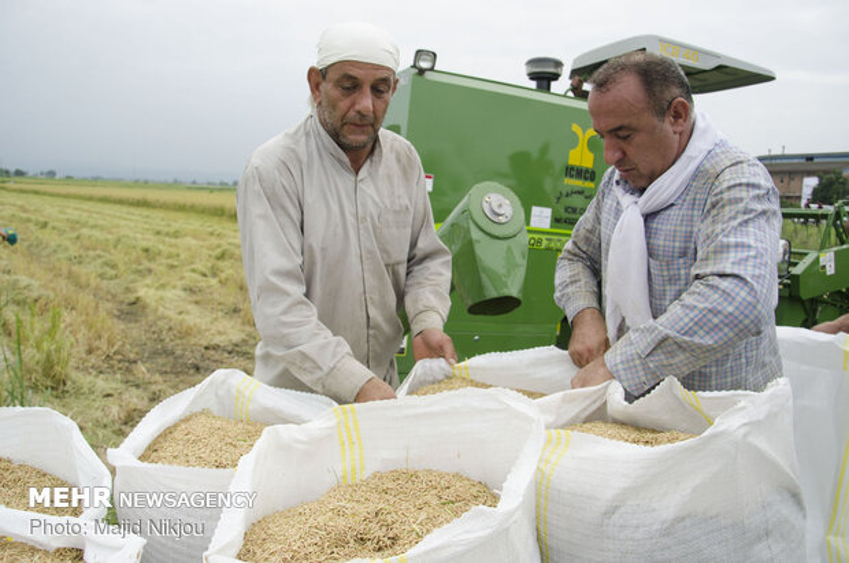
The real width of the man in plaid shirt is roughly 1.5 ft.
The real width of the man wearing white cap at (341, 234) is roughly 1.5 ft.
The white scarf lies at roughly 6.0 ft from the camera.
